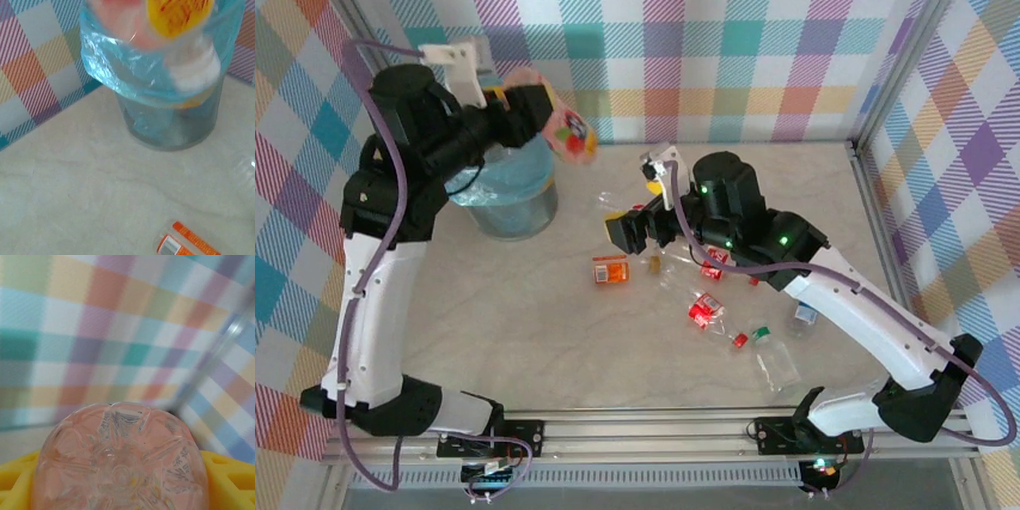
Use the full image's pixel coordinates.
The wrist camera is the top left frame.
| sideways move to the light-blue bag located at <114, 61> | Left 1.8 centimetres |
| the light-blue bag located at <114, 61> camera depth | 40.2 centimetres |
